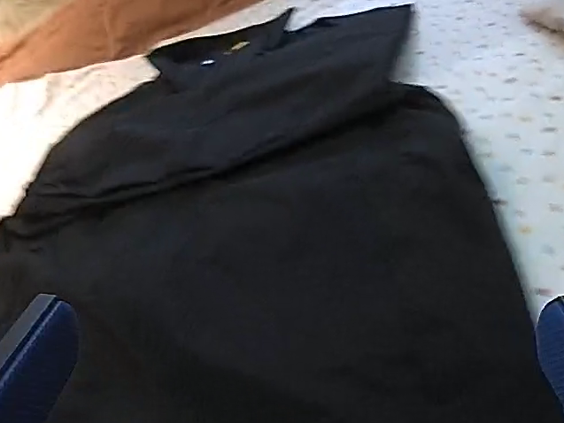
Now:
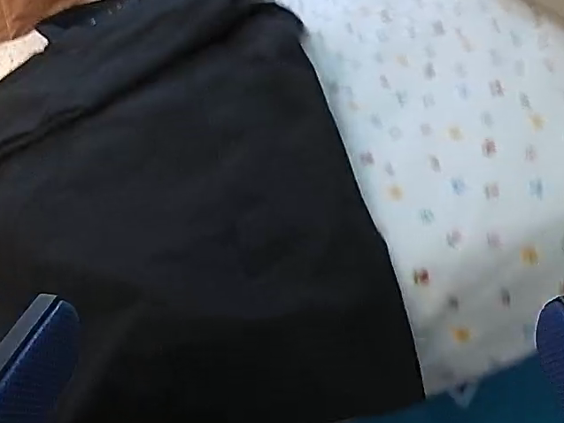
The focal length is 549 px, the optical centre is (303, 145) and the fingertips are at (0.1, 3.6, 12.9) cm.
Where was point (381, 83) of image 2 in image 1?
[549, 207]
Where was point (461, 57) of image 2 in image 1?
out of view
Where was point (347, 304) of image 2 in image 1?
out of view
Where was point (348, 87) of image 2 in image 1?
[516, 206]
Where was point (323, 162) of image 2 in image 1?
[503, 293]
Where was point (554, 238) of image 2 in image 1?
out of view
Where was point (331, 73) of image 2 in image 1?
[498, 187]
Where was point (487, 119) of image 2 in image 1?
out of view
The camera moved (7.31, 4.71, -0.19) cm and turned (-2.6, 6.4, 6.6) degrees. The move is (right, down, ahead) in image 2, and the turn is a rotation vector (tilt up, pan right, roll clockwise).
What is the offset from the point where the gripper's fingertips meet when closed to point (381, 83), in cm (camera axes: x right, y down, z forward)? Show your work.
In image 1: (549, 207)
Lens distortion: too large to triangulate
Depth by eye ≈ 33.7 cm
Right of the camera = (x - centre x) × depth / focal length = (381 - 303) × 33.7 / 549 = 4.8 cm
Down from the camera = (y - centre y) × depth / focal length = (83 - 145) × 33.7 / 549 = -3.8 cm
Offset = (right, down, depth) - fingertips = (4.8, -3.8, 33.7) - (0.1, 3.6, 12.9) = (4.7, -7.4, 20.8) cm
Between the fingers? no
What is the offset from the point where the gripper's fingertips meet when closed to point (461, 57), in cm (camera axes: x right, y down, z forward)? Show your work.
In image 1: out of view, so can't triangulate
Depth by eye ≈ 32.2 cm
Right of the camera ≈ 9.7 cm
Down from the camera ≈ -5.3 cm
Offset = (right, down, depth) - fingertips = (9.7, -5.3, 32.2) - (0.1, 3.6, 12.9) = (9.6, -8.9, 19.3) cm
Between the fingers? no
